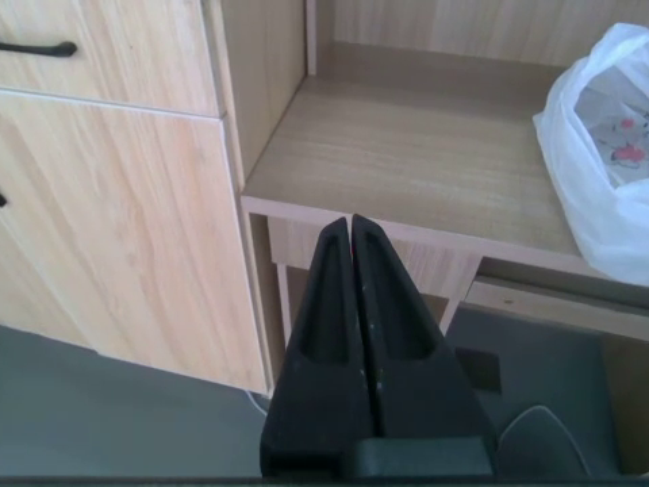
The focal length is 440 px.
[INFO] camera-to-spot at pixel [100, 31] distance: 38.7 centimeters
[INFO] the spot at pixel [131, 261] range from camera: 63.0 centimeters
[INFO] the spot at pixel [396, 236] or the spot at pixel [273, 355] farther away: the spot at pixel [273, 355]
[INFO] real distance the spot at pixel [100, 31] to the spot at pixel [469, 241]: 41.4 centimeters
